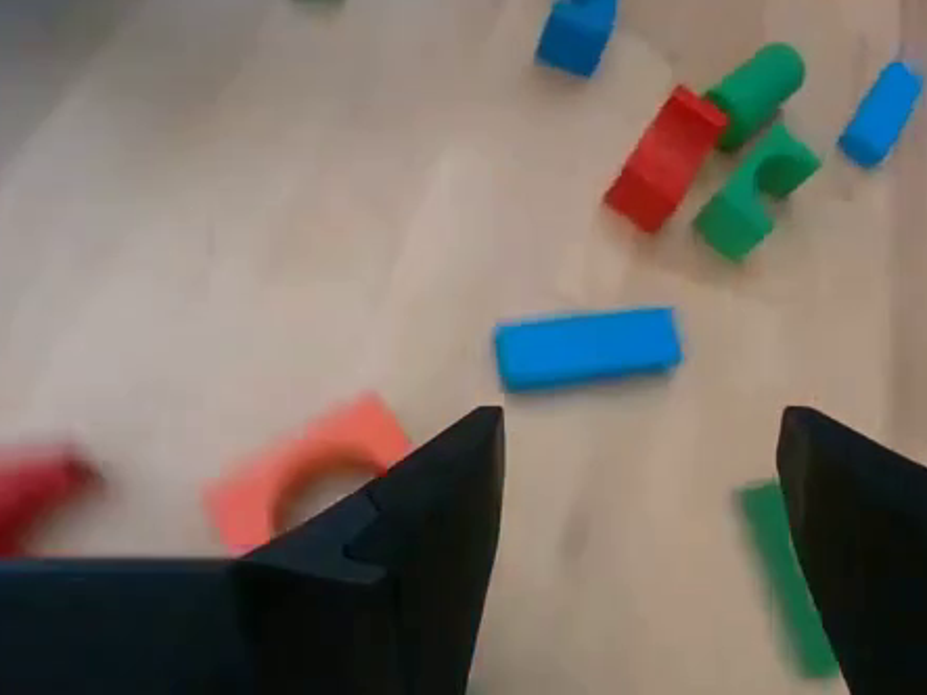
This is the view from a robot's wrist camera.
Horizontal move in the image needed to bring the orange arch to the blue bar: right.
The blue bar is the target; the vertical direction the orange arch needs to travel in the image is up.
